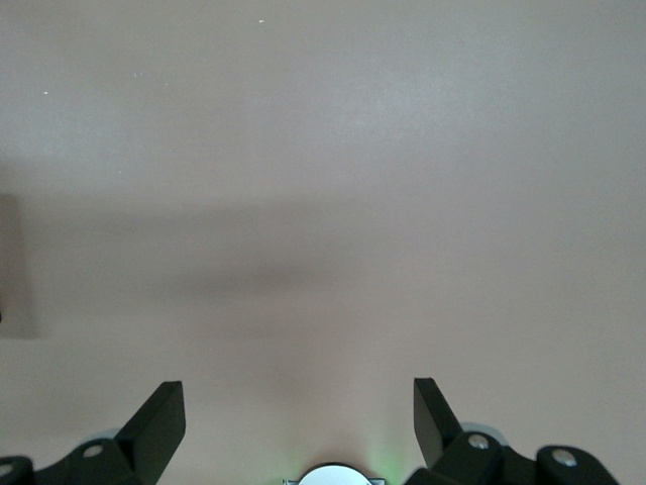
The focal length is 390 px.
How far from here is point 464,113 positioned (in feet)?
1.827

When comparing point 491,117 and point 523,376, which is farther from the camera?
point 523,376

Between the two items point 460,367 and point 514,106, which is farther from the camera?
point 460,367

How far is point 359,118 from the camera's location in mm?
564

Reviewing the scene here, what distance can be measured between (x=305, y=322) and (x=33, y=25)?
0.588 m

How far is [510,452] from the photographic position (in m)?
0.106

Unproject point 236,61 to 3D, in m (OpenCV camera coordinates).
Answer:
(-0.126, -0.260, 0.552)

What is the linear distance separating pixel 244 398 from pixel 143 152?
44.1 cm

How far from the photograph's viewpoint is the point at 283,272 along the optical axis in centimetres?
62.4

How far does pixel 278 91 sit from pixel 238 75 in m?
0.060

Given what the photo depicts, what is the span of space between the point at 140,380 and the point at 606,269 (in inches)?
31.17

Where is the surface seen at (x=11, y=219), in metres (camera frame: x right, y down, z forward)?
(-0.503, -0.039, 0.620)

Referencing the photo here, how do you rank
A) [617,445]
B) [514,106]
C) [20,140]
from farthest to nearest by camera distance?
[617,445], [20,140], [514,106]

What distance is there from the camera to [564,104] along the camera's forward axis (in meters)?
0.548

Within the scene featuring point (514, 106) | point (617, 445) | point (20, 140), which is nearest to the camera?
point (514, 106)

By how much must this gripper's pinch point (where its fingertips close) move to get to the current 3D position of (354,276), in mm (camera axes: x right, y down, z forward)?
(57, -9, 458)

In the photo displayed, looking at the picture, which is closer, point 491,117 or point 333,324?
point 491,117

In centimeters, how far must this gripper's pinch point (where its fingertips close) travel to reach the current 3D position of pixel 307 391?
54.7

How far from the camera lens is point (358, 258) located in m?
0.614

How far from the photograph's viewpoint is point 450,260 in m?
0.609

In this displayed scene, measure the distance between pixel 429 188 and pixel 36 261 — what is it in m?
0.641

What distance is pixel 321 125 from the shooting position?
1.866ft

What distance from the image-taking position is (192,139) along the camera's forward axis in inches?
22.83

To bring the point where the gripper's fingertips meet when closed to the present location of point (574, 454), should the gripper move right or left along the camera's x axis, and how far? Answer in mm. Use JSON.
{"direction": "right", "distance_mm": 72}

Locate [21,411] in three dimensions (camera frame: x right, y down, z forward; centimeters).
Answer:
(-55.6, 30.6, 70.9)

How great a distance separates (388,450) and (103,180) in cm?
66.1

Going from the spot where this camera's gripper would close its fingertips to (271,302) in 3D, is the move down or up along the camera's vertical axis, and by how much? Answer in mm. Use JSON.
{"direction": "down", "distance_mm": 35}
